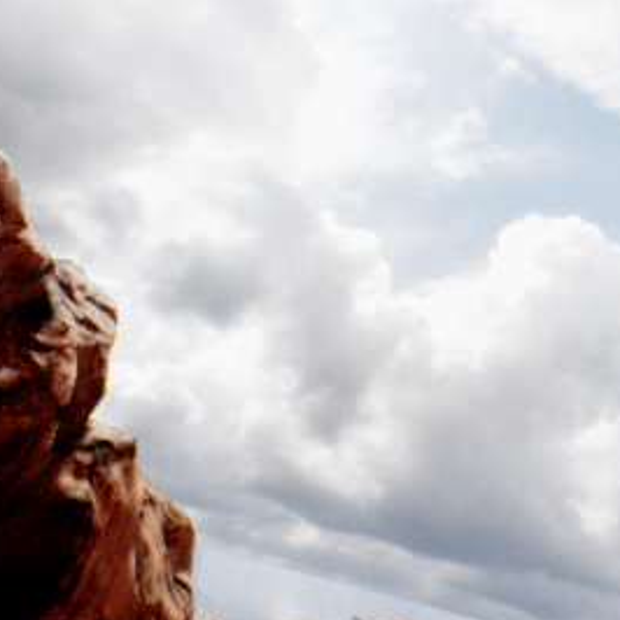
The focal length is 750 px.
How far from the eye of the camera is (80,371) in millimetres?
16588

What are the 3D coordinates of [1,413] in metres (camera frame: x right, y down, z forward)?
(-4.93, 1.48, 13.35)

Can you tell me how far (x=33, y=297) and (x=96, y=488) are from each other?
156 inches

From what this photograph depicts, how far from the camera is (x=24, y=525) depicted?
14415mm

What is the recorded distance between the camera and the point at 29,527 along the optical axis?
14.4 metres

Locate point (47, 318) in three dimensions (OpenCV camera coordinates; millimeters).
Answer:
(-4996, -60, 15478)

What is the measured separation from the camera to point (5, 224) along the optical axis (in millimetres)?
12947

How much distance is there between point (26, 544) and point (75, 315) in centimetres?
465

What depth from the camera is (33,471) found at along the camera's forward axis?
14.7 metres

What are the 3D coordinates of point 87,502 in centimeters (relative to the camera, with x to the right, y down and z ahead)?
(-399, 332, 1526)

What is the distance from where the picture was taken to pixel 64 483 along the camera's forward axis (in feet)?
49.5

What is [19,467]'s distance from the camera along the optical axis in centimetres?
1438

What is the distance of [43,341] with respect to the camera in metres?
14.8

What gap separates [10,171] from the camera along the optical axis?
13256mm
